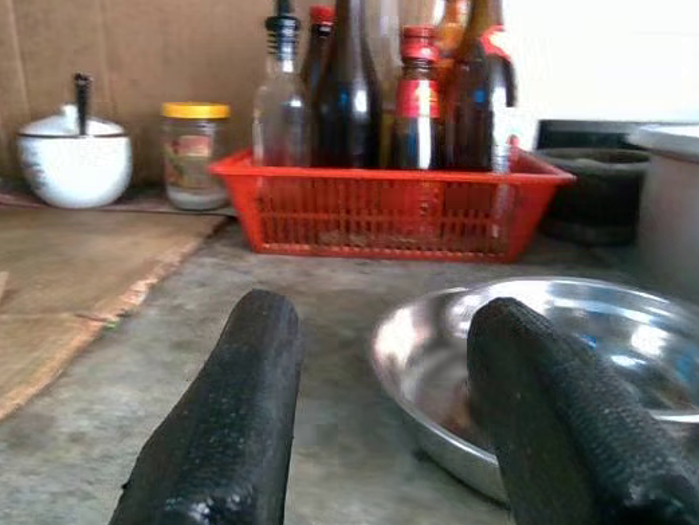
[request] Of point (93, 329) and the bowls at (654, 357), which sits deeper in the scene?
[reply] point (93, 329)
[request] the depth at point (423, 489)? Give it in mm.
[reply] 226
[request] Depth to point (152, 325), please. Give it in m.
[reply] 0.364
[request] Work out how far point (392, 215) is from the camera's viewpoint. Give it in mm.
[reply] 491
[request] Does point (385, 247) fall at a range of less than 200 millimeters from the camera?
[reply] No
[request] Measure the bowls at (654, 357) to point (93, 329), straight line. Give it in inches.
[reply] 12.8
